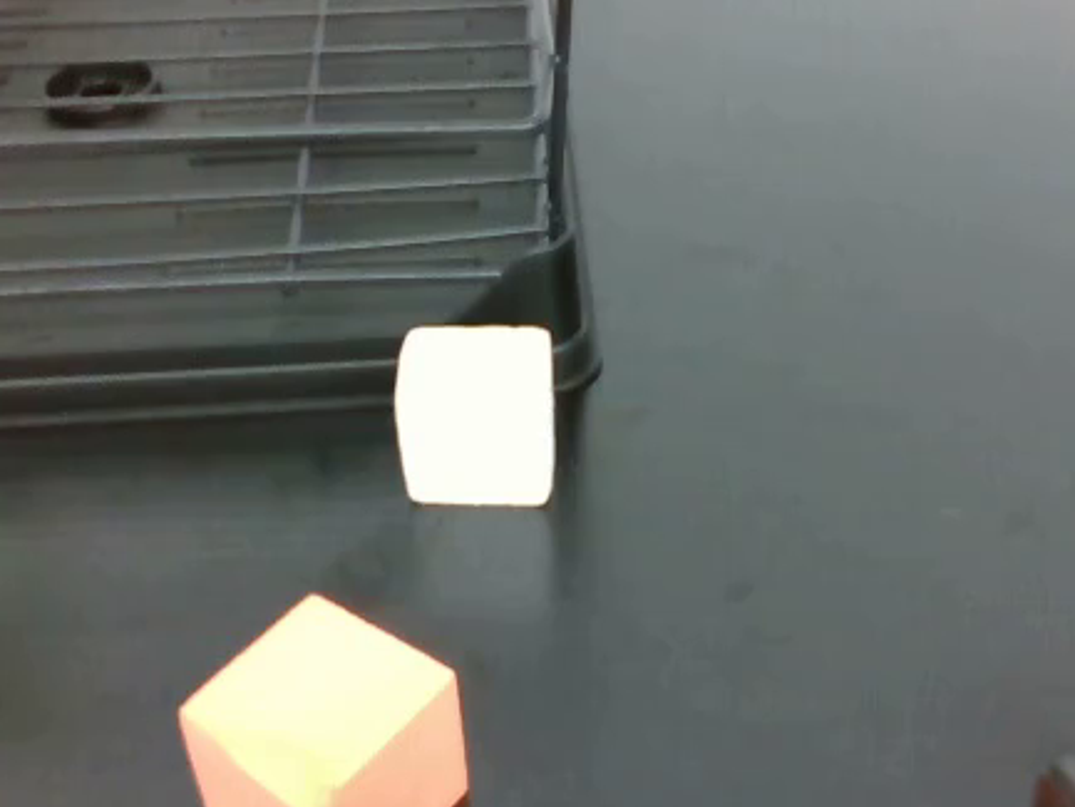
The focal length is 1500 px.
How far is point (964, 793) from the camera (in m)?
0.31
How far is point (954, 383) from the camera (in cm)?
41.2
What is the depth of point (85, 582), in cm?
35.3
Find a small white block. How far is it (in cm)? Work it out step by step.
Pixel: (475, 388)
Endpoints: (475, 329), (475, 505)
Size in the image = 505 - 329 = 176 px
Actual size ≈ 4.4 cm
Distance from the camera = focal length * actual size / size in the image = 1500 * 4.4 / 176 = 37.5 cm
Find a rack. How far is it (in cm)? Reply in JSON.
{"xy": [177, 140], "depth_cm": 43.2}
